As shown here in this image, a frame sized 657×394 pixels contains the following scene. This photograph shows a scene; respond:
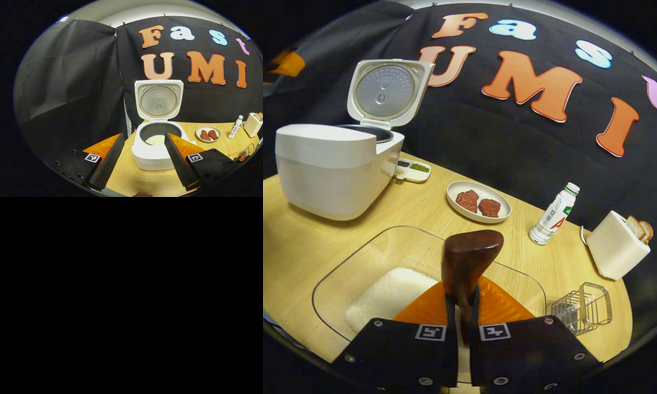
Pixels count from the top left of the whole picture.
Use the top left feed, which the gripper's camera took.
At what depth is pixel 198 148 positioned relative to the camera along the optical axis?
0.07 m

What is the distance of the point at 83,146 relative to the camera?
1.837 feet

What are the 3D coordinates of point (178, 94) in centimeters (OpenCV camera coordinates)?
(22.3, -2.0, 38.0)

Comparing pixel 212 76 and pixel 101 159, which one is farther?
pixel 212 76

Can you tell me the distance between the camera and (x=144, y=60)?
32.83 inches

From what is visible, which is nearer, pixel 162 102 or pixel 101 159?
pixel 101 159

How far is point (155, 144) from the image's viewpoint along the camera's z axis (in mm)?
391

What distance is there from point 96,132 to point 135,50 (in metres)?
1.07

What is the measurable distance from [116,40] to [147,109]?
42.80 inches

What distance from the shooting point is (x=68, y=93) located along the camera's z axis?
0.51m

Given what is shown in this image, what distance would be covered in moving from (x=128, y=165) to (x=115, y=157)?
34.1 cm

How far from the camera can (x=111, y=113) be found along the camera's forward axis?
2.986 feet

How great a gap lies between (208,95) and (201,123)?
0.919 feet

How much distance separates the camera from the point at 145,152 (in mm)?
225

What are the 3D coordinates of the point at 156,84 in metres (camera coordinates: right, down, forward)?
(0.114, -0.073, 0.385)

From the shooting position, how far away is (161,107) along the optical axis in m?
0.44

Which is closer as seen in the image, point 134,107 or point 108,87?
point 108,87
